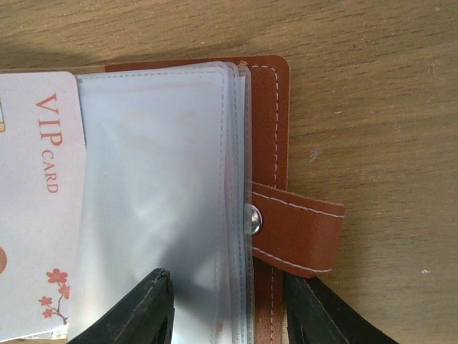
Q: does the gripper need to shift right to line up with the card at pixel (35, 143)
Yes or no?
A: No.
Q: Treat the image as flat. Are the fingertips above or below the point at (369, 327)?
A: Above.
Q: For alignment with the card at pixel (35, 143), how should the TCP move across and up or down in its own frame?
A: 0.060 m to the left, 0.043 m up.
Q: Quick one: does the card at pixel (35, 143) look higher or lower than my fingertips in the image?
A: Higher.
